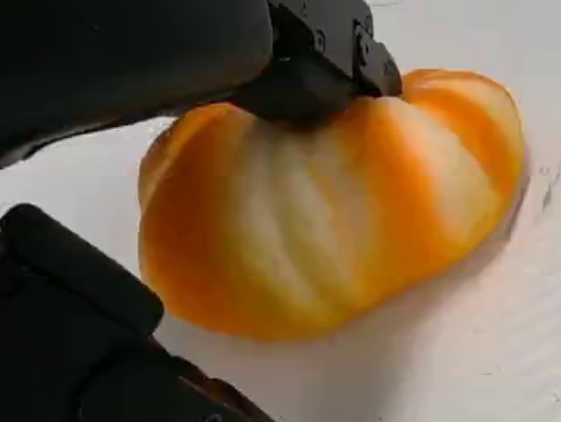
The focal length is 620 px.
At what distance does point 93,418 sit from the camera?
84 mm

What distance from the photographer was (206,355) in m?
0.172

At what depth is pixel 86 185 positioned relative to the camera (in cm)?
26.8

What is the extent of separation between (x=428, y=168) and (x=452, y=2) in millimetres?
144

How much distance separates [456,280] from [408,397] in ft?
0.115

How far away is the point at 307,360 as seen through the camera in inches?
6.26

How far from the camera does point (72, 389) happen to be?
0.277ft

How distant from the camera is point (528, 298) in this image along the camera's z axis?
14.8 cm

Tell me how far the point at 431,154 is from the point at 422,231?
0.018m

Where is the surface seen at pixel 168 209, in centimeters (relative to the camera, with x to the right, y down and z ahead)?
(-2.7, 0.0, 14.9)

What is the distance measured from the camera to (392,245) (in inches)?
5.65

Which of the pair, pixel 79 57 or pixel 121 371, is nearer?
pixel 79 57

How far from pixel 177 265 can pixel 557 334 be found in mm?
89

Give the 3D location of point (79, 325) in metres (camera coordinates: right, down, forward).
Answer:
(-0.028, 0.016, 0.085)

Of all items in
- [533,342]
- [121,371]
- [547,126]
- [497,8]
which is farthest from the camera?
[497,8]

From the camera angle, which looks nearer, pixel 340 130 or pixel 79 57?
pixel 79 57

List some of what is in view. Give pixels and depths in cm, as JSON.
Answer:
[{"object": "bread", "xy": [329, 218], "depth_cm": 14.0}]

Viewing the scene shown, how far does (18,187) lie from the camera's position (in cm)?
28.9
